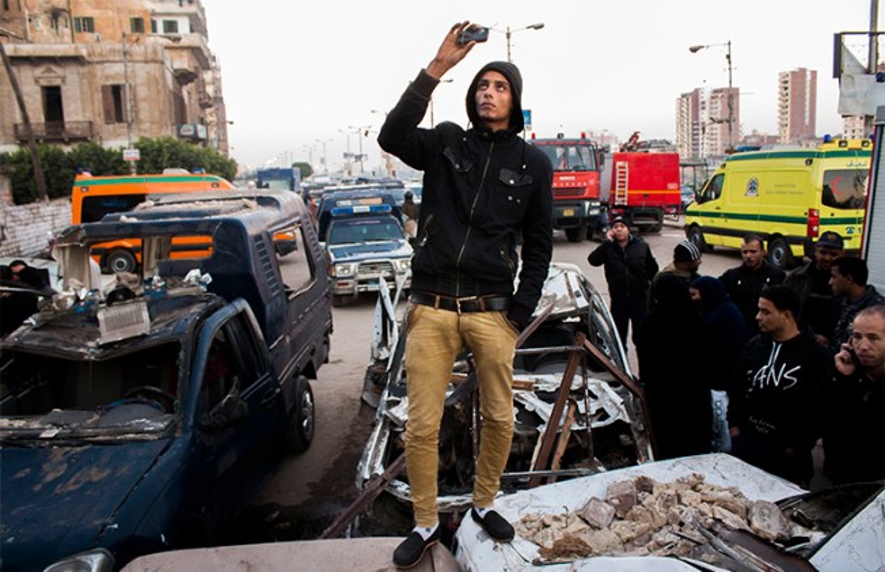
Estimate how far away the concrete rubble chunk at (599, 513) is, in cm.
295.7
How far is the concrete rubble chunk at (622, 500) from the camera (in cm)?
307.6
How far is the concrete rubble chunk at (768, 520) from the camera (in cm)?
277.1
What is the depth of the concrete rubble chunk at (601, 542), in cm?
275.8
